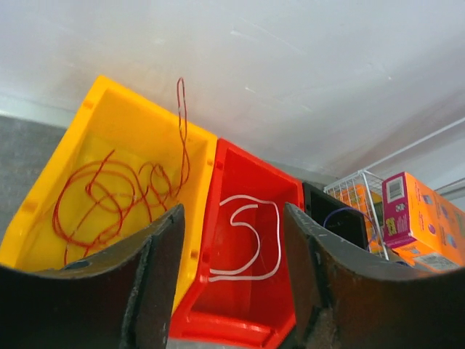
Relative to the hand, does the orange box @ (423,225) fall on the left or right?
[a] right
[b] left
a
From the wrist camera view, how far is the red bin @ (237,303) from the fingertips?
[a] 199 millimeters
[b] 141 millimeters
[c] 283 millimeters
a
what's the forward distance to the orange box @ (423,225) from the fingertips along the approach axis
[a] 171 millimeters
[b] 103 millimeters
b
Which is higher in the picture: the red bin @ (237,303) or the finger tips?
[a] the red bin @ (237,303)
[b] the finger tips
b
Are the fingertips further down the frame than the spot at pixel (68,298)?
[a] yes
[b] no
b
